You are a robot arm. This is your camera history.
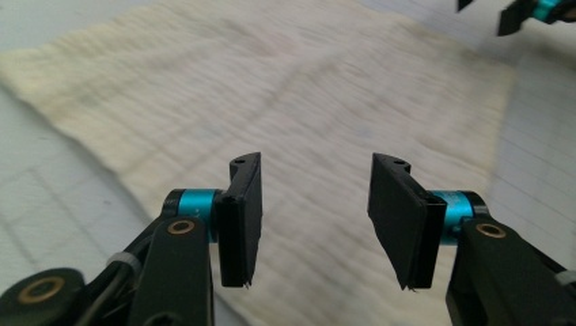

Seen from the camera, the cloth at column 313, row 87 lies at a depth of 215mm.
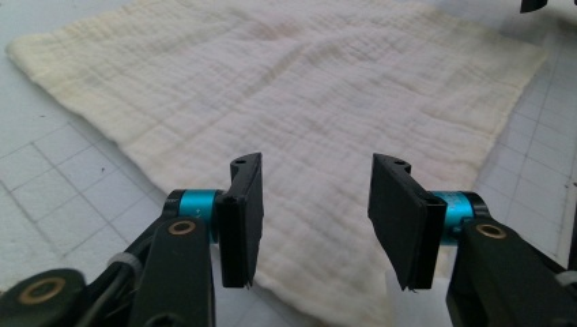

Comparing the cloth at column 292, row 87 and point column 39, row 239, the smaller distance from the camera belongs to point column 39, row 239.
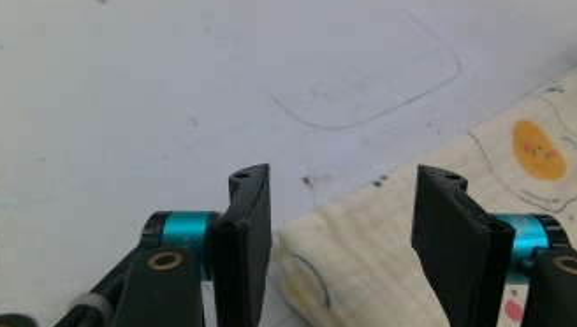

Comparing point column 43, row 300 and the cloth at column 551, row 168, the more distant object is the cloth at column 551, row 168.
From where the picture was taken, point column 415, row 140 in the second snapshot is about 177mm away.
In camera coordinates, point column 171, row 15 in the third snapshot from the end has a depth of 252mm.
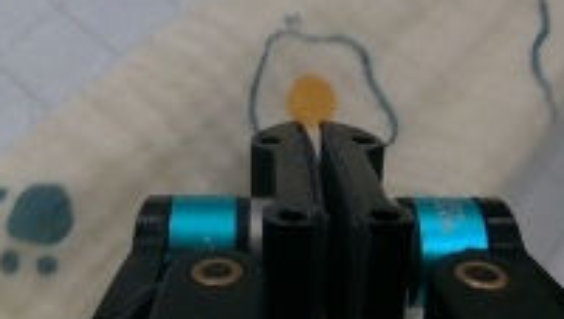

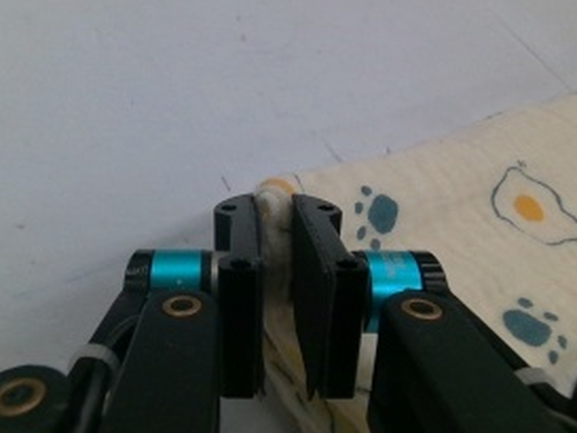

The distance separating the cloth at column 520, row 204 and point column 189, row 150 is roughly 98mm.
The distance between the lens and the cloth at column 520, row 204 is 137mm.
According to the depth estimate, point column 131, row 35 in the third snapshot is 202mm from the camera.
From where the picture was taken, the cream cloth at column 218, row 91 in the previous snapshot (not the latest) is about 99mm away.
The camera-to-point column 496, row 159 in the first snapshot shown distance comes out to 193mm.
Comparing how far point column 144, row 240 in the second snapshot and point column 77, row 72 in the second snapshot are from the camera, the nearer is point column 144, row 240 in the second snapshot.
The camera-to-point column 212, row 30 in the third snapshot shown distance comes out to 219mm.
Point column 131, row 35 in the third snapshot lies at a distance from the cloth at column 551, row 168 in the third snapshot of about 232mm.
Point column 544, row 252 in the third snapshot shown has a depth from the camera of 66mm.
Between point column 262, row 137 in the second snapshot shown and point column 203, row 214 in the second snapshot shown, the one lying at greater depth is point column 262, row 137 in the second snapshot shown.
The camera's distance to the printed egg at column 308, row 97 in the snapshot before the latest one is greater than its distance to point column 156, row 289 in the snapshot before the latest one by 30mm.
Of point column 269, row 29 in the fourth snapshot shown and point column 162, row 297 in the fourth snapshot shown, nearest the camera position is point column 162, row 297 in the fourth snapshot shown.
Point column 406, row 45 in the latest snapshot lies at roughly 215mm from the camera.
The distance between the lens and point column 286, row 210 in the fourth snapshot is 77mm.
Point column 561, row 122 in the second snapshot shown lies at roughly 199mm from the camera.
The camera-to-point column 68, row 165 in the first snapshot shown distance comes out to 151mm.
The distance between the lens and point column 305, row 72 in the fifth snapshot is 182mm.
